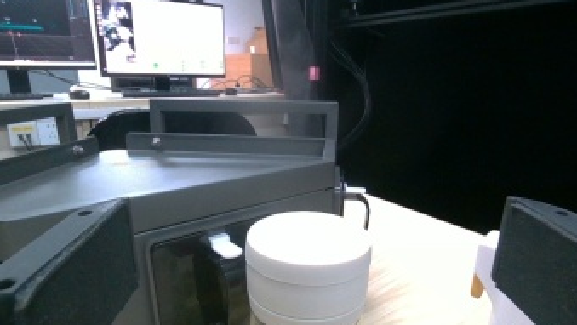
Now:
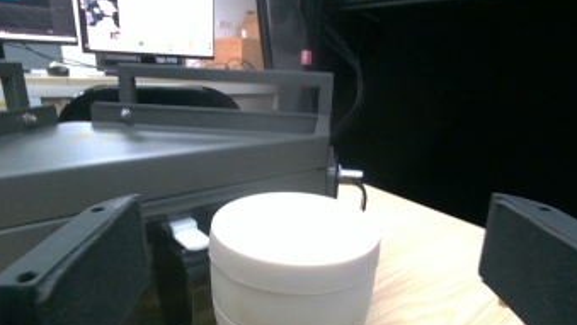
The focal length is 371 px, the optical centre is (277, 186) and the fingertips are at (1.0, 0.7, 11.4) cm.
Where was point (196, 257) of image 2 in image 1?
[231, 264]
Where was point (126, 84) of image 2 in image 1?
[157, 116]
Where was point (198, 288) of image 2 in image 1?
[233, 288]
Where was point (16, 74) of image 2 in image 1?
[67, 113]
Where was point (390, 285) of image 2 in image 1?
[393, 289]
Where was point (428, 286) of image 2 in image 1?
[427, 291]
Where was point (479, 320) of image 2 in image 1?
[473, 319]
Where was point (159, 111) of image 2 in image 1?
[185, 138]
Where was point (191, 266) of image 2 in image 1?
[227, 271]
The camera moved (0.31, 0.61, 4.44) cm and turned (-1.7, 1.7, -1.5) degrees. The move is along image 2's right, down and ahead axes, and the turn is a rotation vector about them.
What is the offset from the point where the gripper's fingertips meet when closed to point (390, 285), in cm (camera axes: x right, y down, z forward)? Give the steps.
Same point in image 1: (393, 289)
Lens distortion: small, but the parallax is too slight for a reliable depth
Depth by eye ~ 31.0 cm
Right of the camera = (x - centre x) * depth / focal length = (390 - 277) * 31.0 / 371 = 9.4 cm
Down from the camera = (y - centre y) * depth / focal length = (285 - 186) * 31.0 / 371 = 8.3 cm
From the fingertips = (right, down, depth) - fingertips = (9.4, 8.3, 31.0) - (1.0, 0.7, 11.4) = (8.4, 7.6, 19.6) cm
Between the fingers? no
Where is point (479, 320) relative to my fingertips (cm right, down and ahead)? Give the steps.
Same point in image 1: (473, 319)
Lens distortion: small
Corrected for the turn = (473, 319) rotated by (1.7, -1.7, 1.5) degrees = (454, 310)
Parallax in x = 454 - 479 = -25 px
Pixels from centre = 454 - 277 = 177 px
Depth = (focal length * move right - pixels from centre * move ahead) / parallax = (371 * 0.31 - 177 * 4.44) / (-25) = (115.01 - 785.88) / (-25) = -670.87 / (-25) = 26.8 cm
Right of the camera ~ 14.7 cm
Down from the camera ~ 9.8 cm
From the fingertips = (right, down, depth) - fingertips = (14.7, 9.8, 26.8) - (1.0, 0.7, 11.4) = (13.7, 9.1, 15.4) cm
Between the fingers? no
